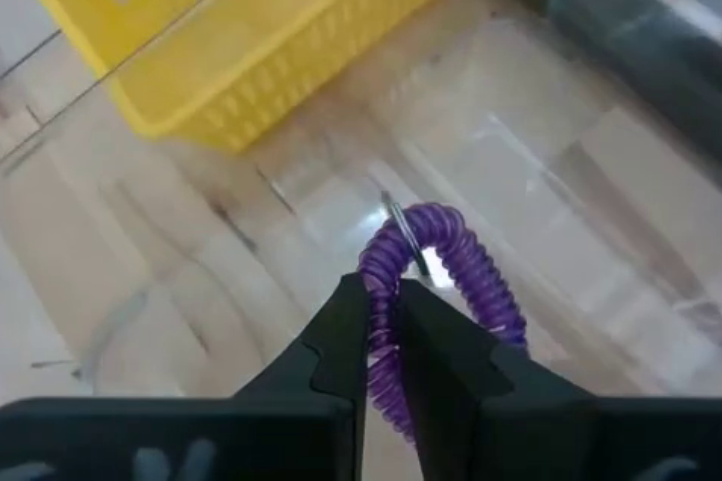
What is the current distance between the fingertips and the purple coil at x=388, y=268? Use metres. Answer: The gap between the jaw tips and the purple coil at x=388, y=268 is about 0.009 metres.
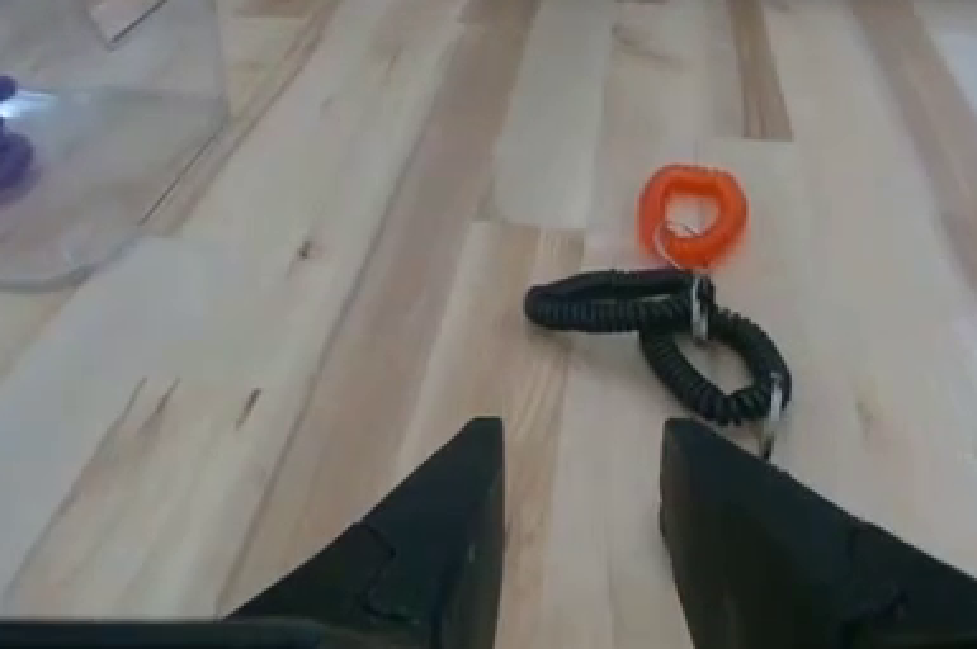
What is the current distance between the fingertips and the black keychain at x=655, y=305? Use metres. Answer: The gap between the jaw tips and the black keychain at x=655, y=305 is about 0.163 metres.
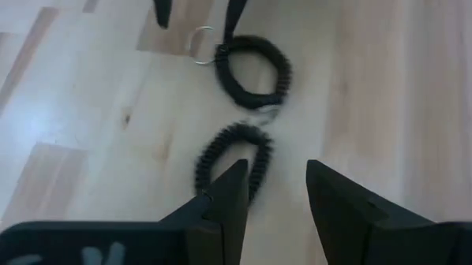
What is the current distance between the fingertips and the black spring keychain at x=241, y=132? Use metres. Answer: The gap between the jaw tips and the black spring keychain at x=241, y=132 is about 0.046 metres.
